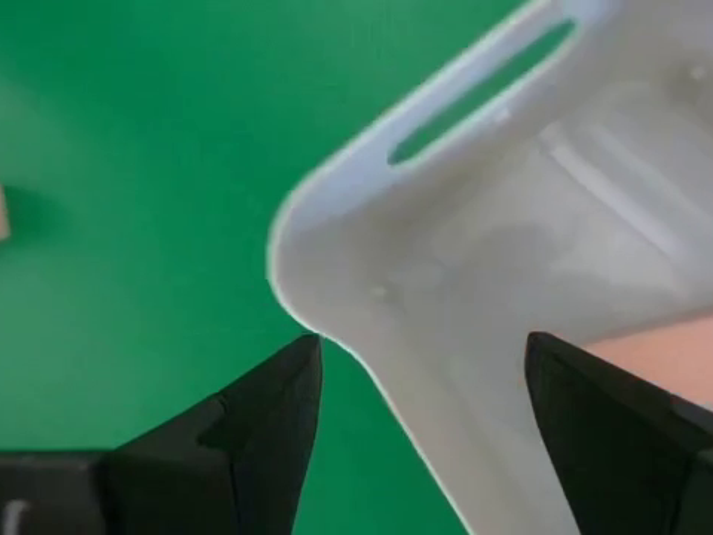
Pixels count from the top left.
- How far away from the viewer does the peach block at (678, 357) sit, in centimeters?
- 14.0 cm
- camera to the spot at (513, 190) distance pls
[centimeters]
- 17.4 cm
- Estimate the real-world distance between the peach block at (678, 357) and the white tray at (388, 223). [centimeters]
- 10.4 cm
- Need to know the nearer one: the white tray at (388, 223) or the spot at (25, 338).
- The white tray at (388, 223)
